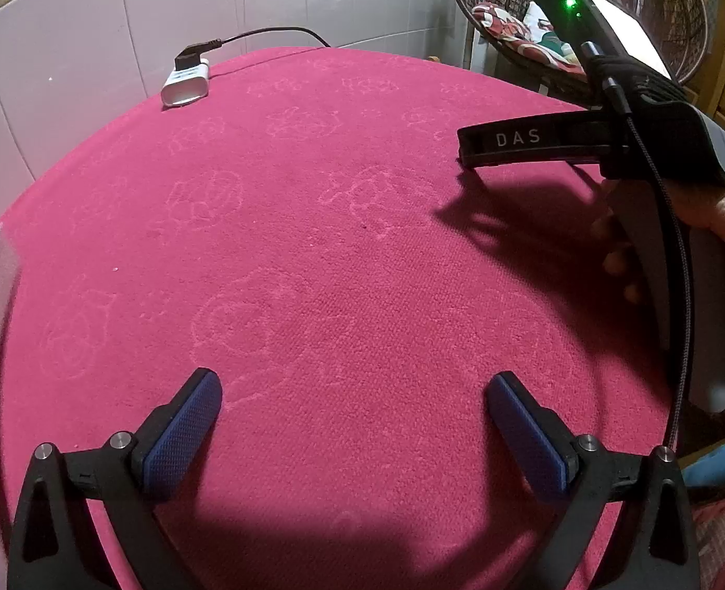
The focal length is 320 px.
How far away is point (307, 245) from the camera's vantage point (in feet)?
0.498

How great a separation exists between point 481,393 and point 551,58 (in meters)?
1.013

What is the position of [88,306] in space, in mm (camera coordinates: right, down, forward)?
(-148, 7, 127)

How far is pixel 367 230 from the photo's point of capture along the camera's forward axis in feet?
0.522

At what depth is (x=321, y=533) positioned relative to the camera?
8.3cm

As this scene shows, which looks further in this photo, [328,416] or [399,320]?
[399,320]

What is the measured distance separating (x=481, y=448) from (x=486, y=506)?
2.3cm

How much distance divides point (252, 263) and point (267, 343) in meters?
0.043

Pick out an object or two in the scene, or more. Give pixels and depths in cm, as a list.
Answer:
- pink embossed cloth (338, 270): 14.4 cm
- white power strip (185, 85): 26.0 cm

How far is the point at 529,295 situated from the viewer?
138mm

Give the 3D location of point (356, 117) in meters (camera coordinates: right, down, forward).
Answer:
(-0.004, -0.145, 0.234)

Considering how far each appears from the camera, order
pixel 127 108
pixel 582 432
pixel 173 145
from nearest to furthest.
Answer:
1. pixel 582 432
2. pixel 173 145
3. pixel 127 108

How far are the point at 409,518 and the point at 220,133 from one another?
0.928 ft

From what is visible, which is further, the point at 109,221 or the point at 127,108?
the point at 127,108

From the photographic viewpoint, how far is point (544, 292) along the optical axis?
139 millimetres

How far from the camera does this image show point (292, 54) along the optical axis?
1.214 feet

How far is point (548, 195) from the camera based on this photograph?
184 mm

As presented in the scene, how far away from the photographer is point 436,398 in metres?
0.112
